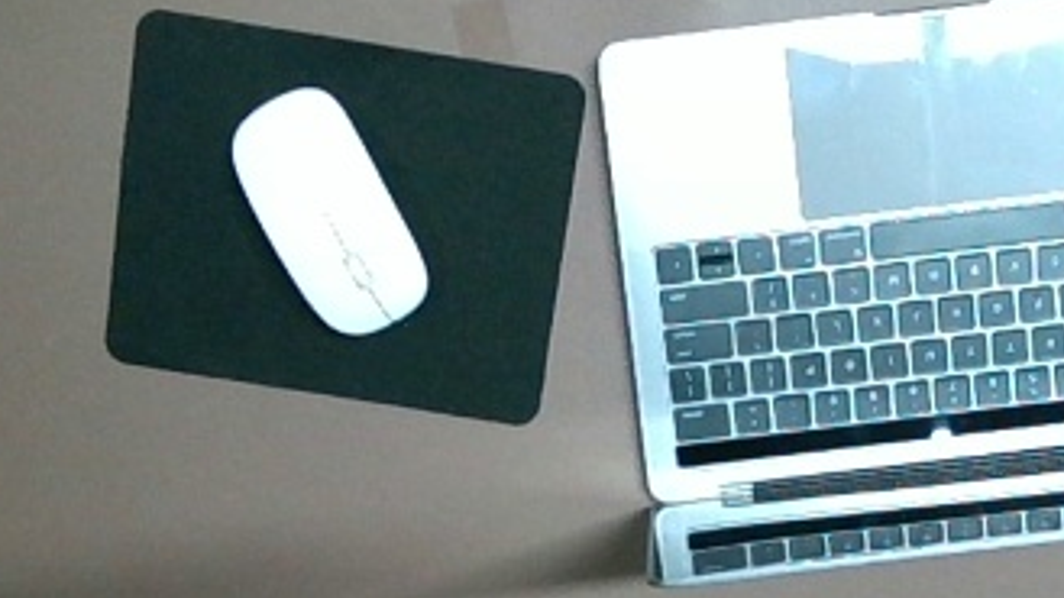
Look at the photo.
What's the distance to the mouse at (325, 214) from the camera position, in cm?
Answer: 55.6 cm
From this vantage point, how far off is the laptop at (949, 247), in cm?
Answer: 57.4 cm
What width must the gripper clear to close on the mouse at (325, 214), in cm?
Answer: 5.8 cm
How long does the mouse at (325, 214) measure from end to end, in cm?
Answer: 11.1 cm
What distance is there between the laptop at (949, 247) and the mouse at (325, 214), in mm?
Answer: 282 mm
